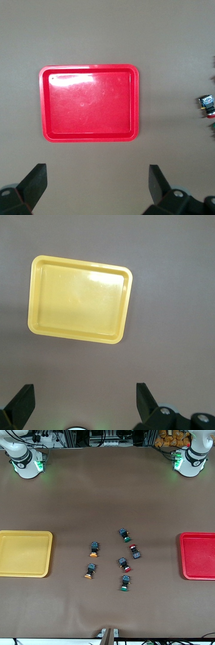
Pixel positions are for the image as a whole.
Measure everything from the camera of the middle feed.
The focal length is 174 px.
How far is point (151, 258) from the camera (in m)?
0.582
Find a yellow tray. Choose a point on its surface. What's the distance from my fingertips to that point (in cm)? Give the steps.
Where the fingertips would meet: at (85, 386), depth ~ 16.4 cm
Yellow tray: at (80, 300), depth ~ 60.8 cm
Ahead = object depth - fingertip depth = 60.8 - 16.4 = 44.4 cm
Right of the fingertips ~ -4.7 cm
Down from the fingertips ~ -14.0 cm
Distance = sqrt(ahead**2 + right**2 + down**2) = sqrt(44.4**2 + (-4.7)**2 + (-14.0)**2) = 46.8 cm
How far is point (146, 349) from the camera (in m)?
0.641
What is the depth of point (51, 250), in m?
0.577
